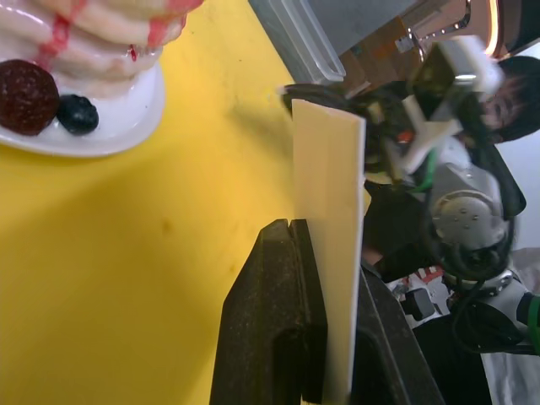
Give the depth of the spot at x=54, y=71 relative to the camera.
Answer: Estimated at 107 mm.
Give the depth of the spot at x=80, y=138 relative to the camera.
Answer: Estimated at 114 mm.
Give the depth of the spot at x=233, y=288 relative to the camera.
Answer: Estimated at 67 mm.
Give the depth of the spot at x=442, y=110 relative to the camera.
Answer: Estimated at 219 mm.
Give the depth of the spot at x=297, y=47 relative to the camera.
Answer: Estimated at 453 mm.
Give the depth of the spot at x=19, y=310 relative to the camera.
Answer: Estimated at 91 mm.
